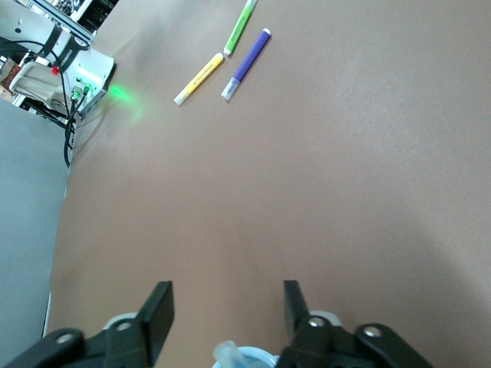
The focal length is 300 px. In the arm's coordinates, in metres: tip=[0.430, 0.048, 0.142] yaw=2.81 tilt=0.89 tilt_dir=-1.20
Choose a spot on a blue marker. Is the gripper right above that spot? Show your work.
Blue marker: pixel (228, 355)
Spot straight below the gripper: (337, 313)
Offset right in the image ≈ -0.022 m
Offset up in the image ≈ -0.031 m
Image right, in the arm's axes = (cos(yaw), sin(yaw)) = (cos(2.81), sin(2.81)) = (-0.946, 0.326)
Image up, in the arm's axes = (-sin(yaw), cos(yaw)) = (-0.326, -0.946)
Move = offset right × image right + offset up × image up = -0.022 × (-0.946, 0.326) + (-0.031) × (-0.326, -0.946) = (0.031, 0.022) m
New position = tip + move = (0.430, 0.048) + (0.031, 0.022) = (0.461, 0.070) m
Distance to move = √(0.031² + 0.022²) = 0.038 m
Lined up (within 0.02 m)? 0.038 ≥ 0.02, so no
